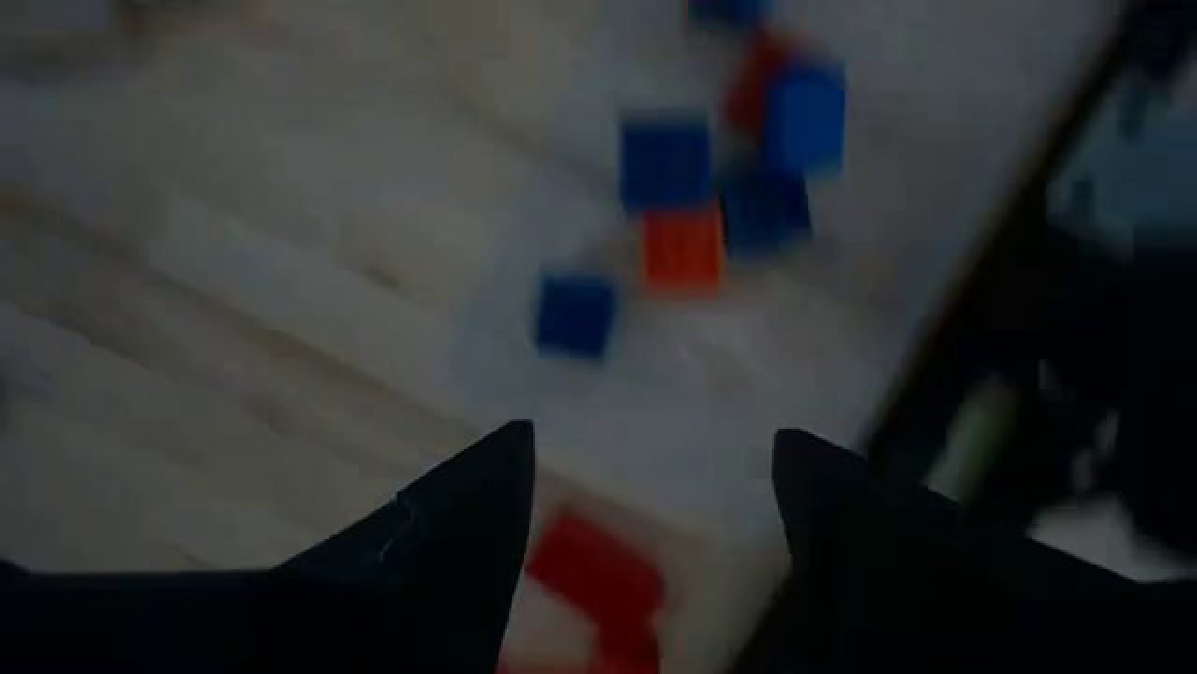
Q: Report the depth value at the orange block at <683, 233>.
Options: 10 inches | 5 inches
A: 10 inches
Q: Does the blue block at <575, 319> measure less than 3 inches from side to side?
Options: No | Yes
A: Yes
